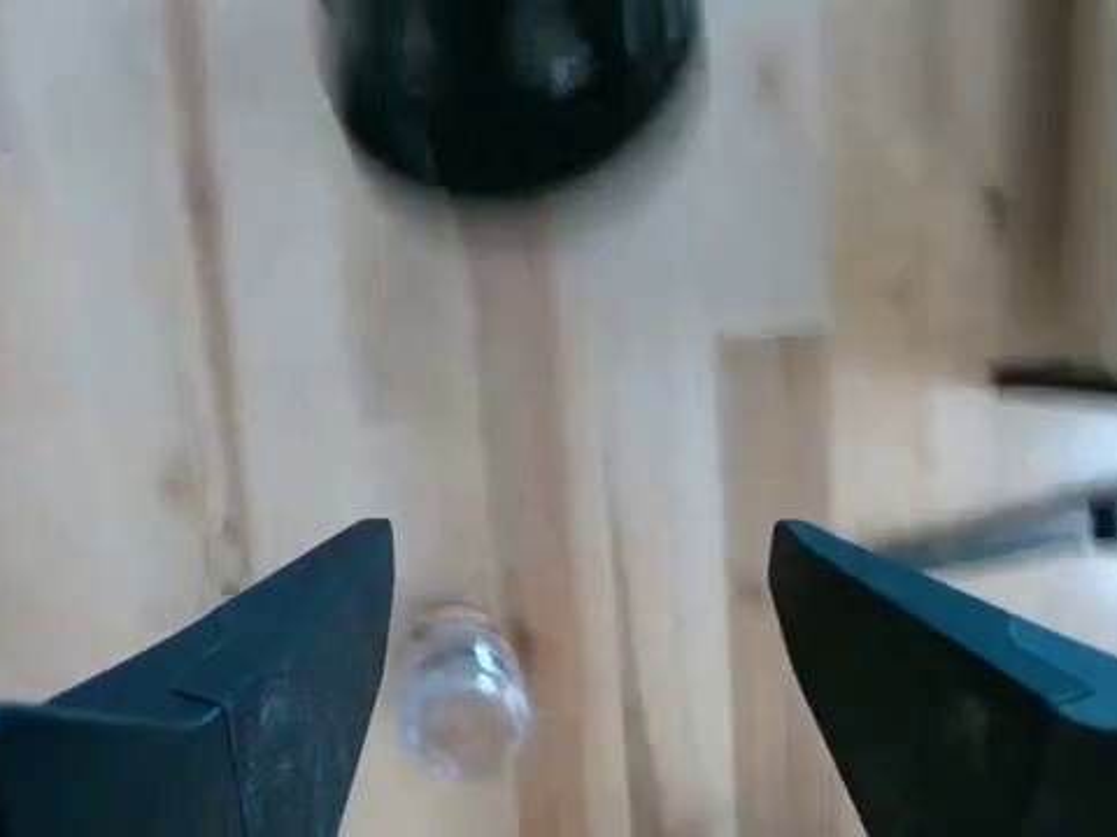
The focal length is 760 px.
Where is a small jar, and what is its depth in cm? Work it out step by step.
Pixel: (459, 689)
Edges: (401, 691), (527, 691)
Size in the image = 527 - 401 = 126 px
Real size: about 3.9 cm
Depth = focal length * real size / size in the image = 760 * 3.9 / 126 = 23.5 cm
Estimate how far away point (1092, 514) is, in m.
0.30
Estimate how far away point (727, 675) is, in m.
0.29
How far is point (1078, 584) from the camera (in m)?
0.31
